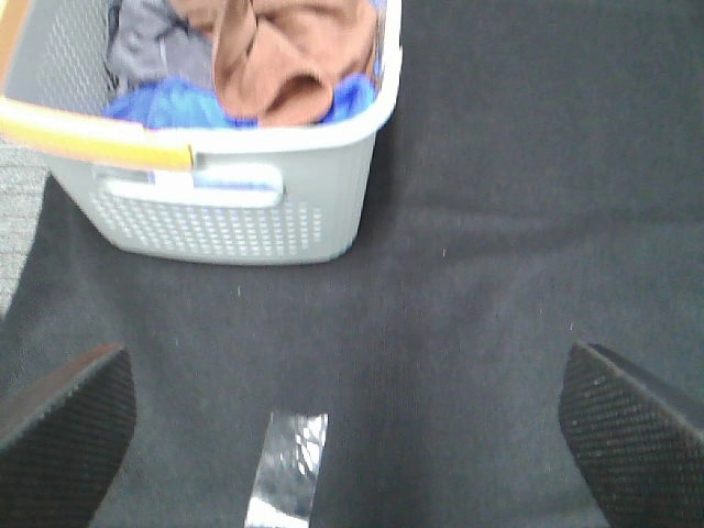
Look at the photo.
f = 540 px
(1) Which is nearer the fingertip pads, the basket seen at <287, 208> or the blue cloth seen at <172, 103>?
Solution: basket
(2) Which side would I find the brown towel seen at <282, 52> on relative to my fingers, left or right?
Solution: left
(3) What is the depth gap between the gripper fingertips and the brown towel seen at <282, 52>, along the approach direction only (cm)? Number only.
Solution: 39.8
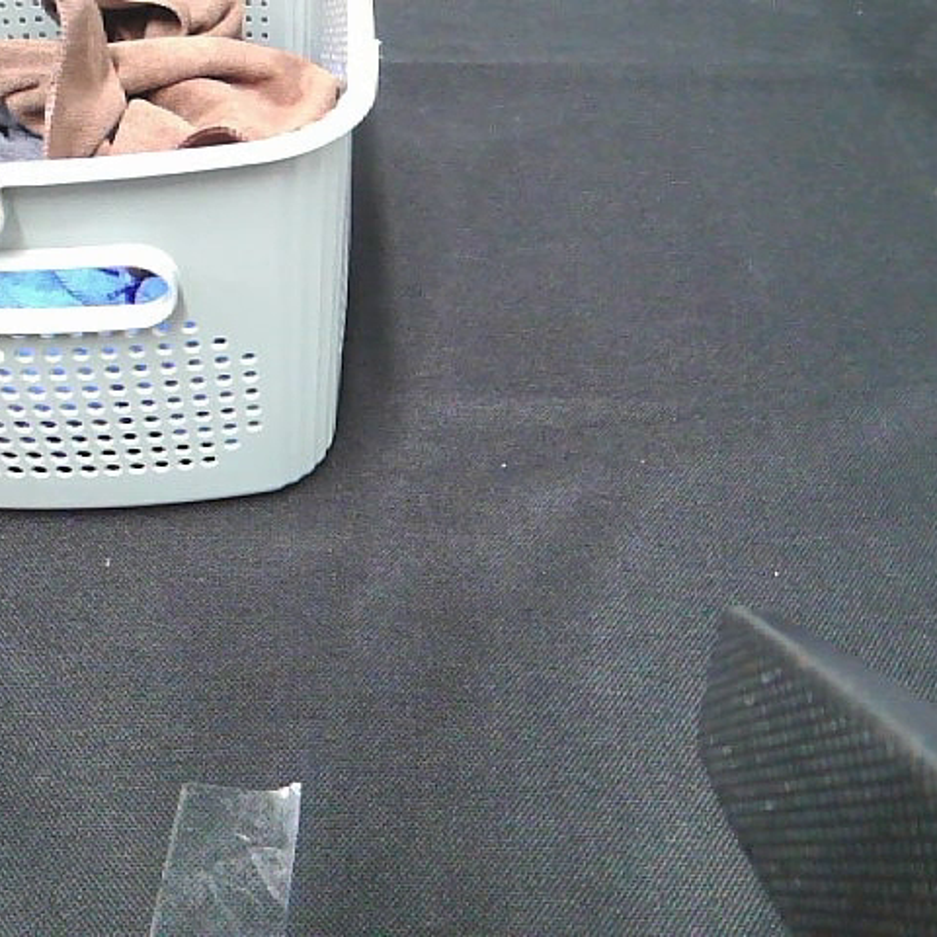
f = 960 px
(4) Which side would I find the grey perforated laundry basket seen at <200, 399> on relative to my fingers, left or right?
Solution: left
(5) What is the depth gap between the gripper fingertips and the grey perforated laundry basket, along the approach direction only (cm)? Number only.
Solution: 26.2
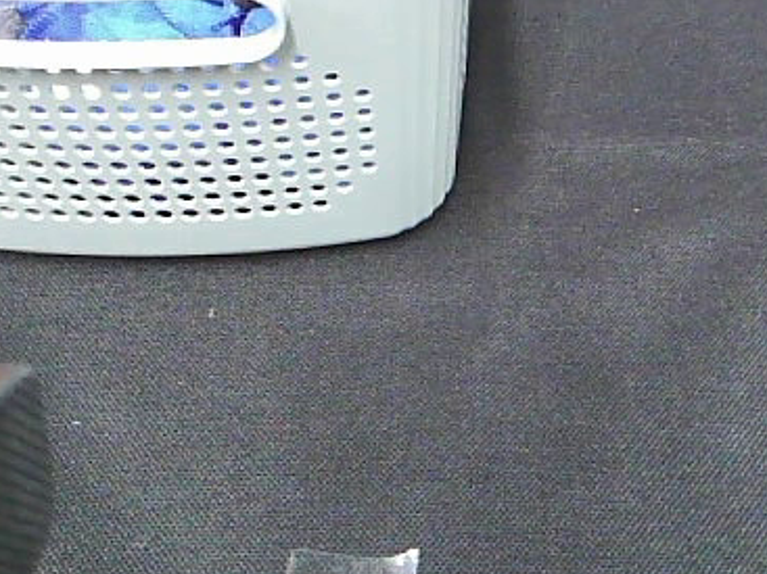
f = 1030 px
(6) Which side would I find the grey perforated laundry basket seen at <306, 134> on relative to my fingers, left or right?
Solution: left
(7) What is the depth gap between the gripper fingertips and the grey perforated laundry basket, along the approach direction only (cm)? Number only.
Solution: 25.8
